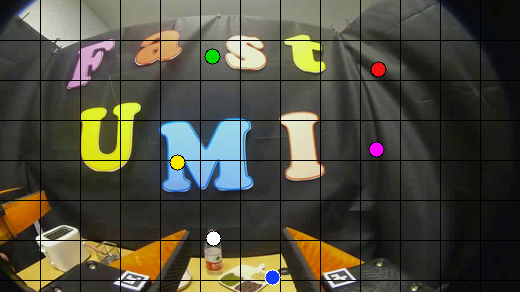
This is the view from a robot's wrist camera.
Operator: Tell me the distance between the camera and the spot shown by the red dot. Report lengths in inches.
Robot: Maybe 27.4 inches.
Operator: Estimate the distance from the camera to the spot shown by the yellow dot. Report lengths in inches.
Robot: It's 24.9 inches away.
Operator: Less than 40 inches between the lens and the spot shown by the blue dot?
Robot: Yes
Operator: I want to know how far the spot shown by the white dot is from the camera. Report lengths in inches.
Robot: 20.9 inches, roughly.
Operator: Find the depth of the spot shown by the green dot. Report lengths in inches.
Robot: Maybe 27.1 inches.
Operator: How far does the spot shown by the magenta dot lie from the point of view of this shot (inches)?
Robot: Estimated at 28.5 inches.
